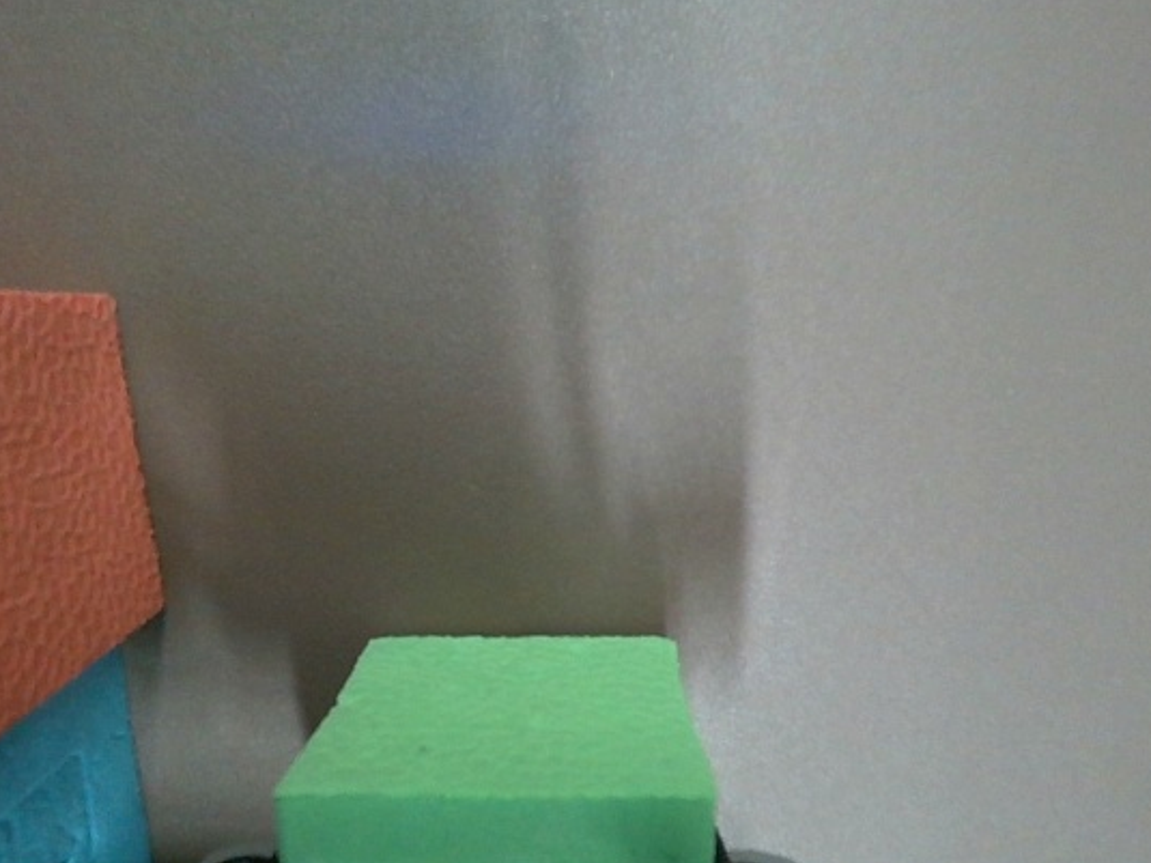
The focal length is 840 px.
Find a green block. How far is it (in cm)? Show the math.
Location: (500, 803)
Edge pixels: (278, 830), (713, 830)
Span in the image = 713 − 278 = 435 px
Real span ≈ 5.7 cm
Distance from the camera = focal length × real span ÷ span in the image = 840 × 5.7 ÷ 435 = 11.0 cm
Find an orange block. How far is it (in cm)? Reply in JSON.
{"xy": [16, 556], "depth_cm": 11.8}
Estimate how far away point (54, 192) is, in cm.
14.3
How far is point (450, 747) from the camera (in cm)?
11.9
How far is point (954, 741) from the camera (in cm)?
17.7
